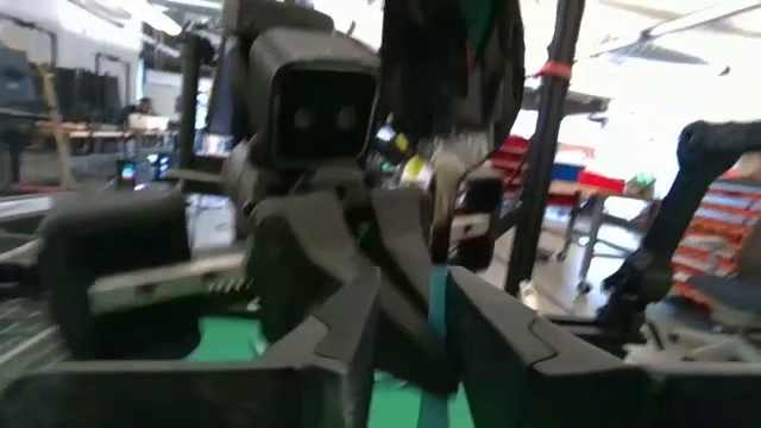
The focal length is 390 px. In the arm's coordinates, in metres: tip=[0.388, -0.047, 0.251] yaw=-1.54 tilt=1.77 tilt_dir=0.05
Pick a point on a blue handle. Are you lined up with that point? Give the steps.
Blue handle: pixel (439, 312)
Where the gripper would land if it went straight down: (415, 313)
Offset right in the picture ≈ 0.007 m
Offset up in the picture ≈ 0.001 m
Picture right, in the arm's axes = (cos(yaw), sin(yaw)) = (cos(-1.54), sin(-1.54)) = (0.031, -1.000)
Picture up, in the arm's axes = (-sin(yaw), cos(yaw)) = (1.000, 0.031)
Move = offset right * picture right + offset up * picture up = 0.007 * (0.031, -1.000) + 0.001 * (1.000, 0.031) = (0.001, -0.007) m
Goal = tip + move = (0.388, -0.047) + (0.001, -0.007) = (0.389, -0.054) m
Length of the move = sqrt(0.001^2 + (-0.007)^2) = 0.007 m
Lined up (within 0.02 m)? 0.007 < 0.02, so yes
